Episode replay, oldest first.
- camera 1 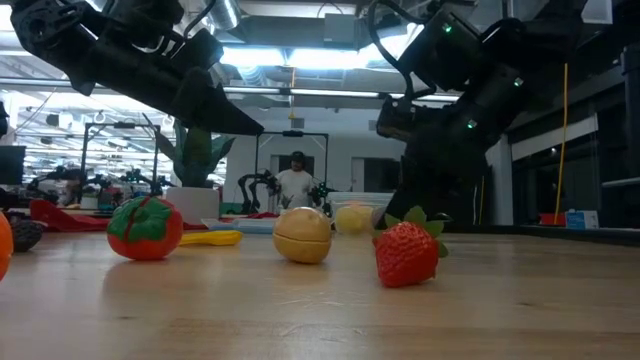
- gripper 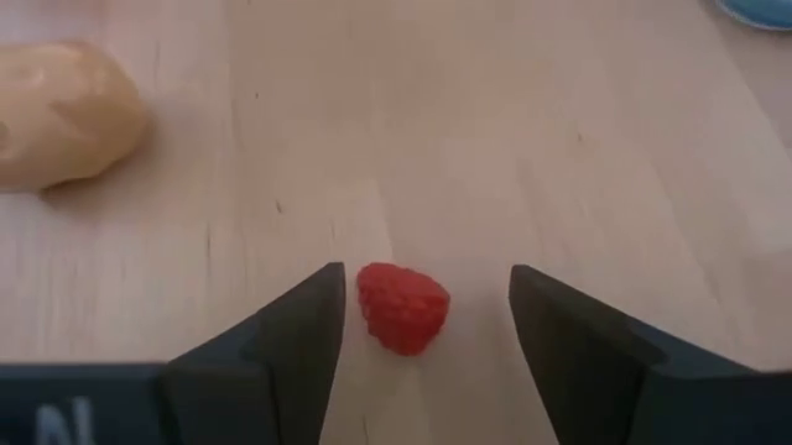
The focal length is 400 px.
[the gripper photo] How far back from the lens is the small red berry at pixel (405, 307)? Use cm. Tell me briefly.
10.8 centimetres.

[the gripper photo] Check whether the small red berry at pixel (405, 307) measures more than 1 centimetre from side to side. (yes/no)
Yes

